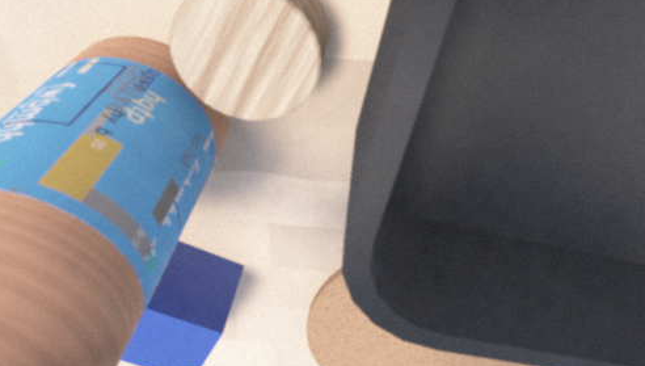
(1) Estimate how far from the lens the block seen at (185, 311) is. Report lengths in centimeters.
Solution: Somewhere near 18.4 cm.
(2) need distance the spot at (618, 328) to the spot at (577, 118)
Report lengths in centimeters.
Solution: Close to 6.8 cm.
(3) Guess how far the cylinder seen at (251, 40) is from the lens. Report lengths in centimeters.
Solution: Somewhere near 13.1 cm.
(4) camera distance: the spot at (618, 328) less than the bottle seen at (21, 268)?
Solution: No
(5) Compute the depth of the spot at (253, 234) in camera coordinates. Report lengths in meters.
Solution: Roughly 0.199 m.
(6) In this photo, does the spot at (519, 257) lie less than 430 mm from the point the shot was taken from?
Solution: Yes
